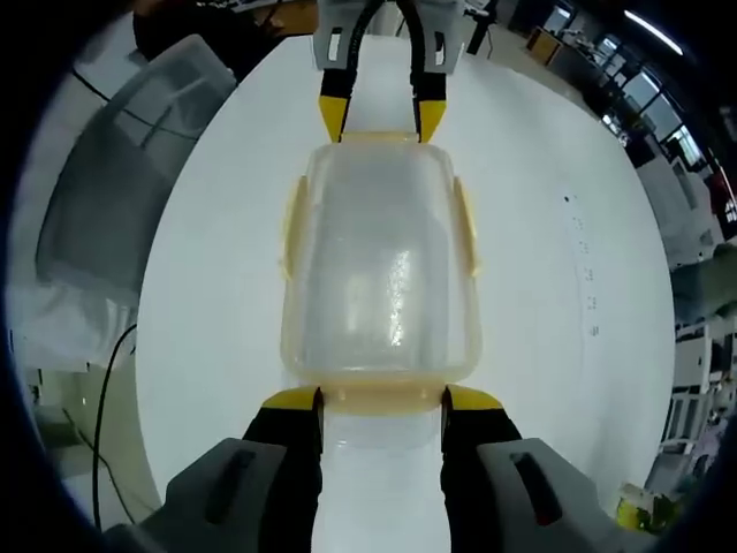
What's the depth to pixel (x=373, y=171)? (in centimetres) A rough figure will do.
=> 20 centimetres
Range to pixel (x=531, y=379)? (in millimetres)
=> 212 millimetres
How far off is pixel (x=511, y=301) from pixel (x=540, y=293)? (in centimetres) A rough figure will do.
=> 5 centimetres
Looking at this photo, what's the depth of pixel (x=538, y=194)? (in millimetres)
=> 278 millimetres
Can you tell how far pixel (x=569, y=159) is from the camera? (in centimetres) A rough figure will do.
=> 32 centimetres
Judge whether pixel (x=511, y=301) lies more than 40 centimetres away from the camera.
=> no
